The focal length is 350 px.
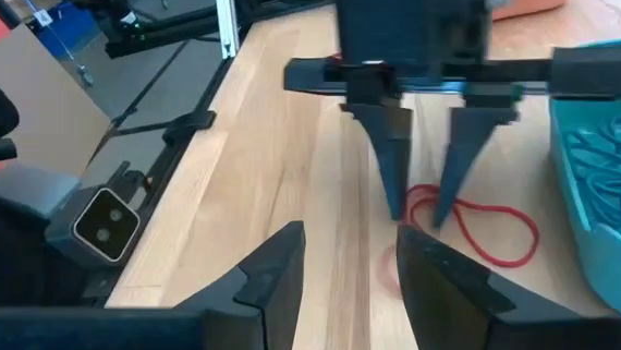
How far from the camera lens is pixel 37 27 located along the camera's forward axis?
8.463ft

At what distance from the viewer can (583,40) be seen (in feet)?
0.999

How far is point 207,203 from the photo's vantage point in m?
0.292

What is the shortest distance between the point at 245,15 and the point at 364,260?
47.8 centimetres

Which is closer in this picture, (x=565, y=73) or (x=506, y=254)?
(x=565, y=73)

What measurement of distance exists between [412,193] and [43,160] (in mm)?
2173

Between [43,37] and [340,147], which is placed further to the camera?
[43,37]

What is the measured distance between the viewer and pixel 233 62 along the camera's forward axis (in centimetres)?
47.8

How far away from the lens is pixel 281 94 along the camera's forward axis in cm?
38.4

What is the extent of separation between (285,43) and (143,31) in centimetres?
30.5

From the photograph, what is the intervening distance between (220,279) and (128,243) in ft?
0.776

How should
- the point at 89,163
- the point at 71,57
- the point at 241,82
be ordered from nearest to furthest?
the point at 241,82 < the point at 89,163 < the point at 71,57

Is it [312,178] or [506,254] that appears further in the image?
[312,178]

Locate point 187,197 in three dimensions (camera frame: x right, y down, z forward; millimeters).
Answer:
(-105, 20, 305)

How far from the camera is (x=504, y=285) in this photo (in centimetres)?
6.7

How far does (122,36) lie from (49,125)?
5.666 feet

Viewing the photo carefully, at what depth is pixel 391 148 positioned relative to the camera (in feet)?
0.688

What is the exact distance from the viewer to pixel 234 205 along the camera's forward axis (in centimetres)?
28.1

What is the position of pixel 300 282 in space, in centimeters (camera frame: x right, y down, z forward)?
(-0.3, 2.8, 9.3)

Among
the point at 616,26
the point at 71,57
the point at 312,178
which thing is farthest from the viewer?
the point at 71,57

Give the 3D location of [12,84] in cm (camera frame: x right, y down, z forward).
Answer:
(-150.9, -45.8, 180.8)

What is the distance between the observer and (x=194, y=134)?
37.4 cm

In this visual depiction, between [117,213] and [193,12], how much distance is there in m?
0.472
